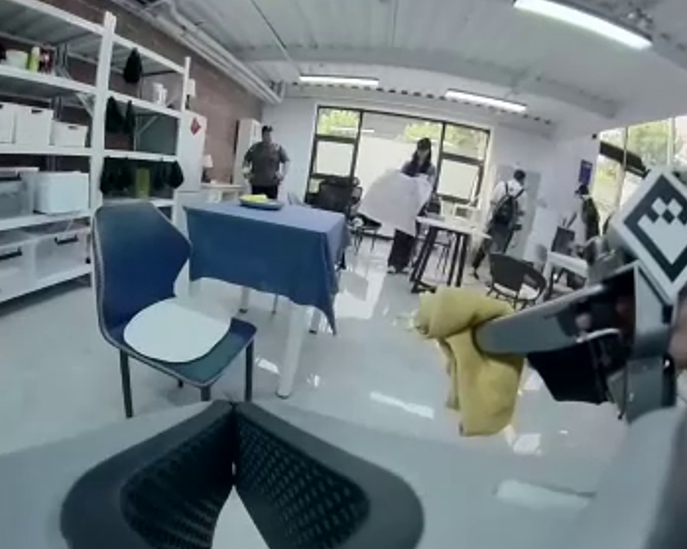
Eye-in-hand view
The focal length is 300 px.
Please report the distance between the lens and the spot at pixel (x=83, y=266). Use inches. Approximately 58.7 inches.
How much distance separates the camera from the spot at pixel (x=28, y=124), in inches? Approximately 33.0 inches.
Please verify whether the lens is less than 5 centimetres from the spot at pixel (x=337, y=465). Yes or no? No.
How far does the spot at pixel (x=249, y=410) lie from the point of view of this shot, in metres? Approximately 0.094 metres.
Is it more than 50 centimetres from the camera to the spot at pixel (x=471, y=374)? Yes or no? No.
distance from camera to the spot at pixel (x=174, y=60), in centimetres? Approximately 259.7 centimetres.
